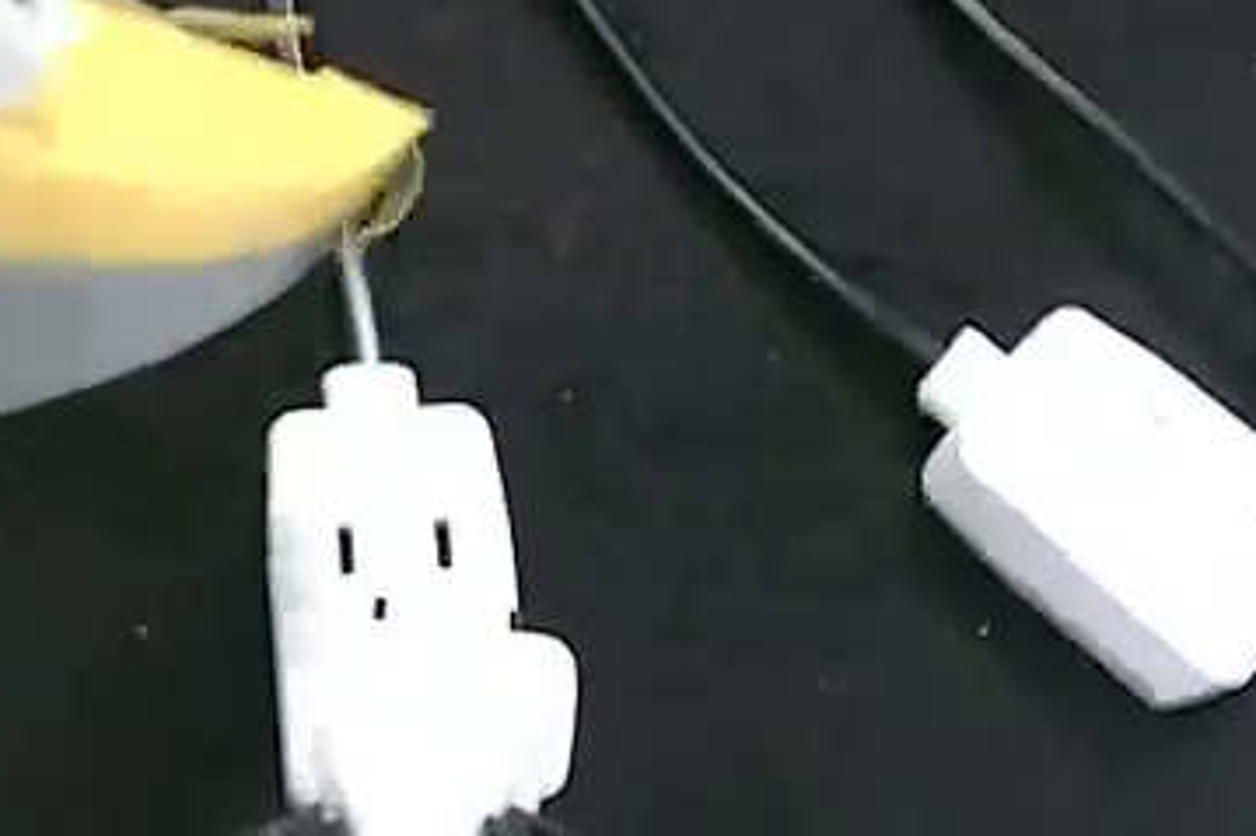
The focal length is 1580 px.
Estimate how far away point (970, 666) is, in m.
0.22
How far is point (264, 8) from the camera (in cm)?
21.6
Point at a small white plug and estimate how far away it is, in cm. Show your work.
Position in the image: (1173, 543)
Opposite edges: (1030, 595), (1198, 394)
Apparent span = √((1198 − 1030)² + (595 − 394)²) = 262 px
Actual span ≈ 3.4 cm
Distance from the camera = focal length × actual span / apparent span = 1580 × 3.4 / 262 = 20.5 cm
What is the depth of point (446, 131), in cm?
21.9
